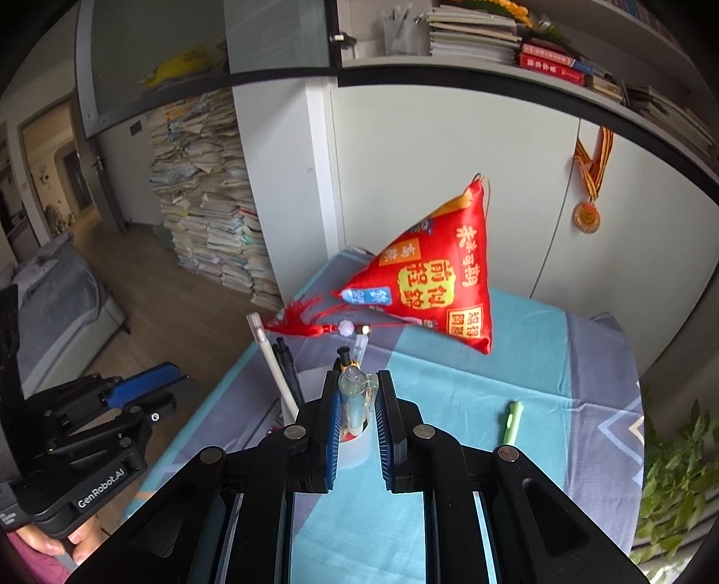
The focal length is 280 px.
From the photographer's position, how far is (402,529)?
0.196 metres

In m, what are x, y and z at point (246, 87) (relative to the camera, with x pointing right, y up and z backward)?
(-0.266, 0.530, -0.471)

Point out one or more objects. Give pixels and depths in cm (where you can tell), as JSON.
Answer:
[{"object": "plant", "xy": [675, 471]}, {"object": "green pen", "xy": [512, 420], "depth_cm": 25.5}, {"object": "cup", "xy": [356, 445], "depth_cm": 19.7}, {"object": "pale pen", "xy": [352, 402], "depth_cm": 11.2}]

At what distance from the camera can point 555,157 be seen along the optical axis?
37.3 centimetres

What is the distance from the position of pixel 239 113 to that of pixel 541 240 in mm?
787

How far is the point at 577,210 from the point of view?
409 mm

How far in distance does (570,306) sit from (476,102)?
531 millimetres

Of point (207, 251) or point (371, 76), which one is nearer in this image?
point (371, 76)

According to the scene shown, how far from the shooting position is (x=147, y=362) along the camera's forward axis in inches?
37.99

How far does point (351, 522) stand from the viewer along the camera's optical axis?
0.671 feet

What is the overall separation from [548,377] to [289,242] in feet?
2.350

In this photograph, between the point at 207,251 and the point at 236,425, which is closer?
the point at 236,425

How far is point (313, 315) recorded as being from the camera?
15.79 inches

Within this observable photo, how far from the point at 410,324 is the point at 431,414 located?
13.5cm

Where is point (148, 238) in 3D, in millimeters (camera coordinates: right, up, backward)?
(-1839, 601, -1878)

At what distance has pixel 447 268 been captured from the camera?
0.943 feet

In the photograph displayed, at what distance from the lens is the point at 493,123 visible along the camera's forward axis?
1.298 ft
